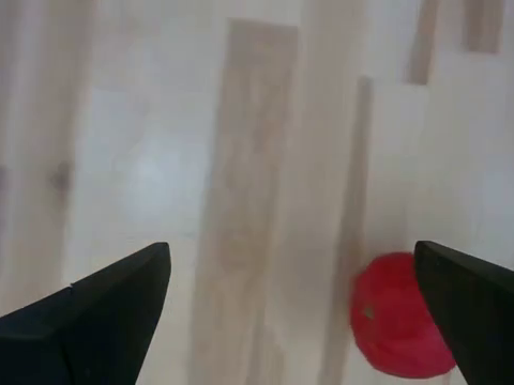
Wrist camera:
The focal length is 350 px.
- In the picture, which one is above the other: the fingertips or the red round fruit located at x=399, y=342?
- the fingertips
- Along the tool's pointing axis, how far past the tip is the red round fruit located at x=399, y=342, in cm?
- 4.0 centimeters
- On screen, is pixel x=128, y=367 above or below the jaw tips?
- below
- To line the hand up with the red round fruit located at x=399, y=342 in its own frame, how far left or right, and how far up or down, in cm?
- right: 5.7 centimeters and down: 7.2 centimeters
